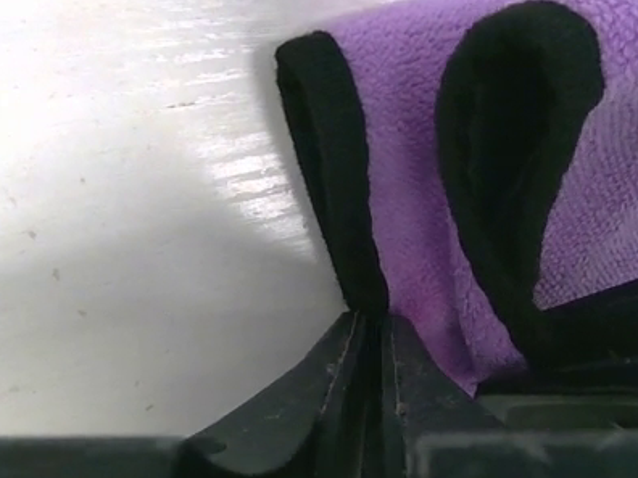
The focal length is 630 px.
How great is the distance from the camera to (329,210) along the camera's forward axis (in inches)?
5.01

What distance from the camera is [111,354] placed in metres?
0.127

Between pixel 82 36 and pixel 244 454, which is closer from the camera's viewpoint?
pixel 244 454

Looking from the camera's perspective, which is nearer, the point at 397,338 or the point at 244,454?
the point at 244,454

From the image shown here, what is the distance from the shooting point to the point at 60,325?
121mm

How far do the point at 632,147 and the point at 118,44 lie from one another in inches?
3.92

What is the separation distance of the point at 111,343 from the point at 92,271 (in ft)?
0.051

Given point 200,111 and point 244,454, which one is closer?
point 244,454

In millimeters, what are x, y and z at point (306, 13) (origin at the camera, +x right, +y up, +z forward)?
(-2, 42, 121)

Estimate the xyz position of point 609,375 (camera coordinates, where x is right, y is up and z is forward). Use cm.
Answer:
(5.1, -2.4, 10.5)

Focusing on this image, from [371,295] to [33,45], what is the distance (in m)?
0.076

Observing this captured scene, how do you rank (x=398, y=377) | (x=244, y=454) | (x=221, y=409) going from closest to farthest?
(x=244, y=454)
(x=398, y=377)
(x=221, y=409)

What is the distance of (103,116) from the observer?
113 mm

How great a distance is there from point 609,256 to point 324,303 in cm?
6.7

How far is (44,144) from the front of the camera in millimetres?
111

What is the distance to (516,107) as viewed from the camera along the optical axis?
0.113m

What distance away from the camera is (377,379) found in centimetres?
9.9

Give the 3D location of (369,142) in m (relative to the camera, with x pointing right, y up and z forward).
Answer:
(0.010, 0.018, 0.120)

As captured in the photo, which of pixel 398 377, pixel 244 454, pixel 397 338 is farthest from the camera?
pixel 397 338

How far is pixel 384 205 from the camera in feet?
0.414

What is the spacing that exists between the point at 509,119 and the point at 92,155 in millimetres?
74

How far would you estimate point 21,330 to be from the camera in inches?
4.66

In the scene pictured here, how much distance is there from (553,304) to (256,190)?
7.2cm
